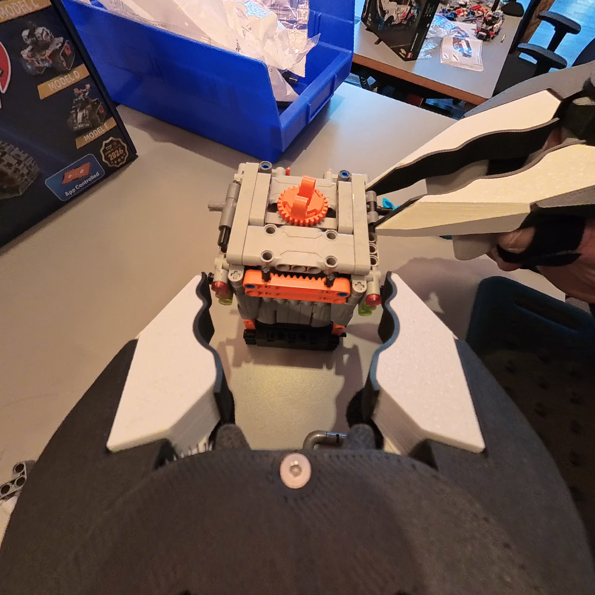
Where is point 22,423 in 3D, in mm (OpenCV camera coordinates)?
(-193, 89, 175)

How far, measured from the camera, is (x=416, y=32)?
1071 millimetres

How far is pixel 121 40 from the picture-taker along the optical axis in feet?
0.829

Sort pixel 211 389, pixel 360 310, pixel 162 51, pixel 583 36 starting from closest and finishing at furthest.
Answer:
pixel 211 389, pixel 360 310, pixel 162 51, pixel 583 36

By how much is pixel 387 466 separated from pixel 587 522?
217 mm

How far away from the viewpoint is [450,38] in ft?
4.126

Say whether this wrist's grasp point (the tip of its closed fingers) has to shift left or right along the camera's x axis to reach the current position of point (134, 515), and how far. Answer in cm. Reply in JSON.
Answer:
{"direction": "left", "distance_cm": 2.8}

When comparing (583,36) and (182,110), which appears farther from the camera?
(583,36)

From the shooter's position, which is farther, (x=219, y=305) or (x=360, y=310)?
(x=219, y=305)

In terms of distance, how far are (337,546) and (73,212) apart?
0.346 m

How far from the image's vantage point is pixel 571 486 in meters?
0.161

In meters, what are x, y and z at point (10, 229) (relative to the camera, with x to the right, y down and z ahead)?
(-0.267, -0.063, 0.232)

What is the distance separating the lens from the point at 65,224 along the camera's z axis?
0.250m

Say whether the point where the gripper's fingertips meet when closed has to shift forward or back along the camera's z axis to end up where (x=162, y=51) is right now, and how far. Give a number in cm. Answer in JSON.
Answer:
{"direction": "forward", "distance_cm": 9.1}

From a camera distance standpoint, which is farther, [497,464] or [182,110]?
[182,110]

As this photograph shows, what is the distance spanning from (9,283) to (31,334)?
59 millimetres

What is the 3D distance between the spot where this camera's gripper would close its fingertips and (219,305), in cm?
10.2

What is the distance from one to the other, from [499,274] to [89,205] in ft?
1.419

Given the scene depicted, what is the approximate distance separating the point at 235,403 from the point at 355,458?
15.8 centimetres

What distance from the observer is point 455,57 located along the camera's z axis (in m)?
1.192

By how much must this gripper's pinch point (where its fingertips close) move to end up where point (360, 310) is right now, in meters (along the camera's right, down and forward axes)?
(0.037, 0.023, -0.004)

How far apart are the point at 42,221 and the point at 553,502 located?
38.4 cm

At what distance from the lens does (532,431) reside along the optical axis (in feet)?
0.196

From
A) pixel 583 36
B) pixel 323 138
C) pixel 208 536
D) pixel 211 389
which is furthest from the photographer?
pixel 583 36

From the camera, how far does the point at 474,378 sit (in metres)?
0.072

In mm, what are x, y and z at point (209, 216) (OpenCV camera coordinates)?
(-94, -86, 266)

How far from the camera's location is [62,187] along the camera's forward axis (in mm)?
248
